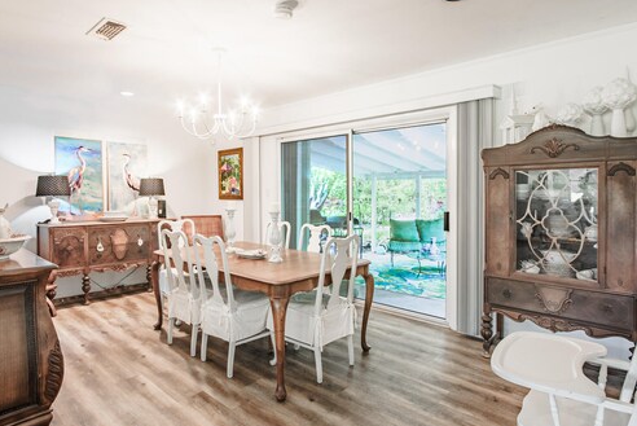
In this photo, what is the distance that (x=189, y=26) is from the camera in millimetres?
2802

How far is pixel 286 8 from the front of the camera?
248cm

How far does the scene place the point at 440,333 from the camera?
12.0 feet

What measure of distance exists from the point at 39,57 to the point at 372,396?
12.5 ft

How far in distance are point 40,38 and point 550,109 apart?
3.97m

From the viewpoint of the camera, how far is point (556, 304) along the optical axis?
276cm

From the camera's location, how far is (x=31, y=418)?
2.13m

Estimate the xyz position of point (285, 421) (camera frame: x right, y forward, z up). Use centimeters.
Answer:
(-18, 228, -117)

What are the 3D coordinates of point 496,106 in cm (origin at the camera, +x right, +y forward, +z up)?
(154, 340, 92)

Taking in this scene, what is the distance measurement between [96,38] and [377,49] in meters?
2.17

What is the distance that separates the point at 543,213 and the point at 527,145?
504 mm

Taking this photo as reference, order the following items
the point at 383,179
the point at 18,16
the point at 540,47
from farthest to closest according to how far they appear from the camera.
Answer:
1. the point at 383,179
2. the point at 540,47
3. the point at 18,16

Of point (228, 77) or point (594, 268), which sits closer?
point (594, 268)

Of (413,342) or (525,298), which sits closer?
(525,298)

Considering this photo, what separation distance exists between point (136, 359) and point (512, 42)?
383 cm

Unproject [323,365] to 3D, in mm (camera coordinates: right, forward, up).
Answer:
(36, 3008, -1135)

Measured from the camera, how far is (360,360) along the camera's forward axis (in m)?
3.08

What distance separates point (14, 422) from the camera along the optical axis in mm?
2087

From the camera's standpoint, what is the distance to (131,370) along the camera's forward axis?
116 inches

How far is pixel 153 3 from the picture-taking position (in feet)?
8.06

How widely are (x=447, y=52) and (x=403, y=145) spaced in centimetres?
141

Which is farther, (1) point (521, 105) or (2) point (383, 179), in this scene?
(2) point (383, 179)

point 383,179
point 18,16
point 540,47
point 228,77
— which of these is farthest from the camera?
point 383,179
